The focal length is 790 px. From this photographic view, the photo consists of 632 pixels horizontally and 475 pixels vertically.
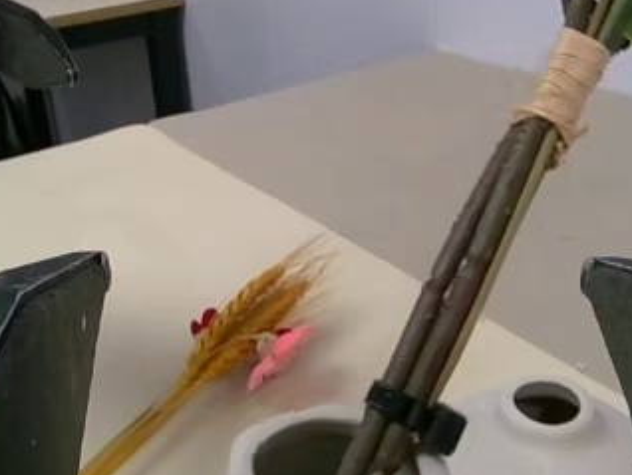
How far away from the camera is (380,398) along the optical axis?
0.468 ft

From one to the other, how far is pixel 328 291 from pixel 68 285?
1.272 ft

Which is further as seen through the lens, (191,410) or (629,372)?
(191,410)

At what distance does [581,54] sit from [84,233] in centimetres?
48.3

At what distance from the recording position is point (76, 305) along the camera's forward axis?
0.301 ft

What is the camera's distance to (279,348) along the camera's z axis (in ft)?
1.25

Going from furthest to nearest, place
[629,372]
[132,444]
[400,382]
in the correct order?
1. [132,444]
2. [400,382]
3. [629,372]

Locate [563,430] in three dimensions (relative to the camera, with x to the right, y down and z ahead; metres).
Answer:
(0.070, 0.054, 0.226)

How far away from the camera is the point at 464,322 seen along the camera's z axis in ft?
0.46

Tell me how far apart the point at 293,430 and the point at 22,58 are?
162mm

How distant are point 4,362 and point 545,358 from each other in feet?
1.21

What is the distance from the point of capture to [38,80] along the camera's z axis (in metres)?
0.24

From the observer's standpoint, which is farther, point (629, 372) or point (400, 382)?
point (400, 382)

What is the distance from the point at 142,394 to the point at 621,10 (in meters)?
0.31

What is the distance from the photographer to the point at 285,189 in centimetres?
62.6

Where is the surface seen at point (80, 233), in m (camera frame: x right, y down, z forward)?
(-0.174, -0.003, 0.570)

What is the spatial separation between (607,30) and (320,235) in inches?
15.86

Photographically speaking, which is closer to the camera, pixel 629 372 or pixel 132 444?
pixel 629 372

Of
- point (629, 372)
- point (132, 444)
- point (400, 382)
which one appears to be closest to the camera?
point (629, 372)

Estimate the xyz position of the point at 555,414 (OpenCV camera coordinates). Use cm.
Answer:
(7.3, 5.4, 24.3)

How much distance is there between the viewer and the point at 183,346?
1.409ft

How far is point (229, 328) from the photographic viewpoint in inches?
15.74

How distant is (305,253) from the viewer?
519mm
